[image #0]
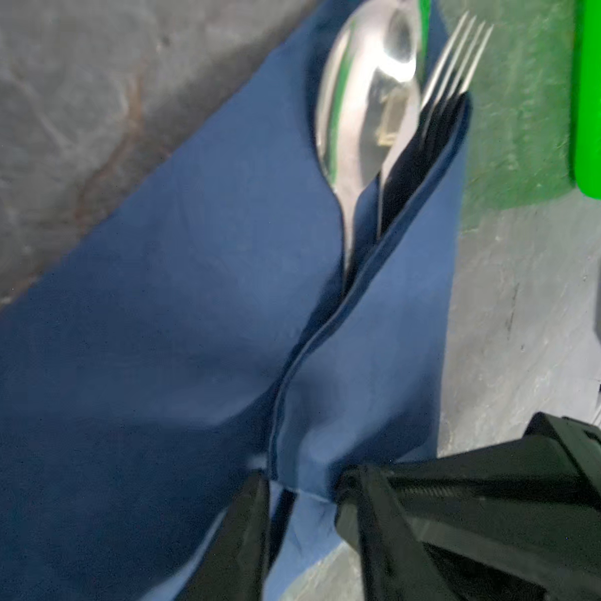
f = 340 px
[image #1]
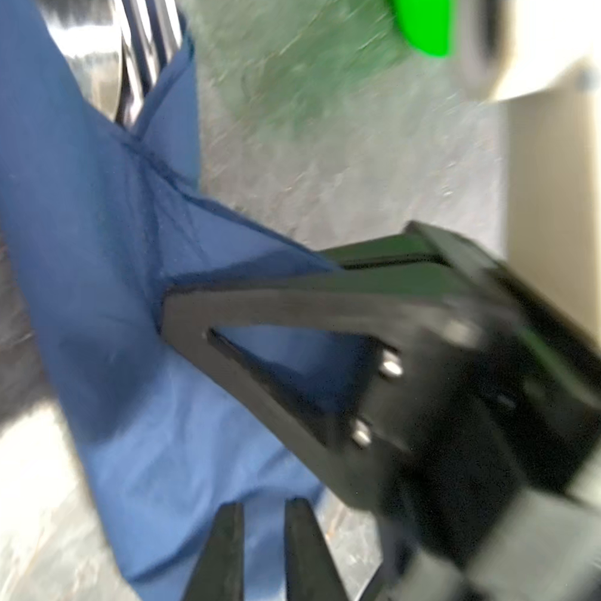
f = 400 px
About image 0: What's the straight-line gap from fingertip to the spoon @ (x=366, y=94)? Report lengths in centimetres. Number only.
10.3

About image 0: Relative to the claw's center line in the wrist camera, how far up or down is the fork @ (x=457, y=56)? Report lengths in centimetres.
up by 10.6

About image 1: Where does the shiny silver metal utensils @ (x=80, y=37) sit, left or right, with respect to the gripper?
left

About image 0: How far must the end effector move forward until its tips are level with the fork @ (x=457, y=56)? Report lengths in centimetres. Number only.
9.6

